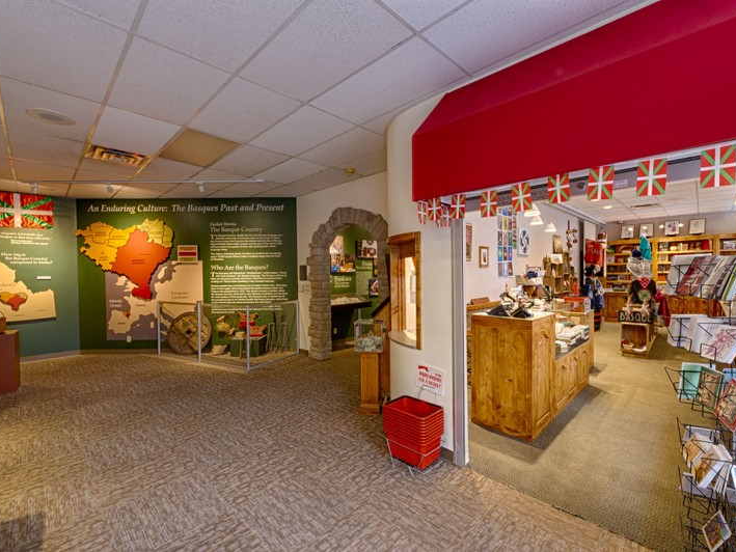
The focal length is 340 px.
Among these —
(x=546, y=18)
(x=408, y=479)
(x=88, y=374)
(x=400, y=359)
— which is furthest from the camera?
(x=88, y=374)

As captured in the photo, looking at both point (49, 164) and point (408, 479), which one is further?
point (49, 164)

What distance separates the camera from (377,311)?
4.23m

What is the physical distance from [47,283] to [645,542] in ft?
28.5

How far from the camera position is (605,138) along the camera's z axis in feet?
5.54

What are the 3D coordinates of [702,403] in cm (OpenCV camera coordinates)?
(171, 65, 167)

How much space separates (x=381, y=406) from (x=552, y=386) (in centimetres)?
182

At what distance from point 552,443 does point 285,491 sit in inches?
92.2

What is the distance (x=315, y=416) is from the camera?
3741mm

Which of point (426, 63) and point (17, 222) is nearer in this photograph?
point (426, 63)

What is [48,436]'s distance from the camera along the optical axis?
11.5 ft

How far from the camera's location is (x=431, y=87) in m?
2.62

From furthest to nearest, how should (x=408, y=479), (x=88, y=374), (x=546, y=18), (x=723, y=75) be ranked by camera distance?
(x=88, y=374) > (x=408, y=479) > (x=546, y=18) > (x=723, y=75)

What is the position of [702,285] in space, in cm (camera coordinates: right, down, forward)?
(171, 5, 167)

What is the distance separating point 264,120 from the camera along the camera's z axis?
3.21m

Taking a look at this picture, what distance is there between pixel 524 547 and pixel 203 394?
396cm

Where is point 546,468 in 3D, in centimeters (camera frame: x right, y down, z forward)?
(143, 154, 267)

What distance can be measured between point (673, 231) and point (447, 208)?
9634mm

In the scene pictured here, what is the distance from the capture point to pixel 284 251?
661 centimetres

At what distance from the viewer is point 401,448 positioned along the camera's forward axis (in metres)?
2.80

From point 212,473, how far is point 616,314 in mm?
10486

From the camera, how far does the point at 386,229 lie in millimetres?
5031

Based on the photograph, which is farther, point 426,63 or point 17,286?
point 17,286
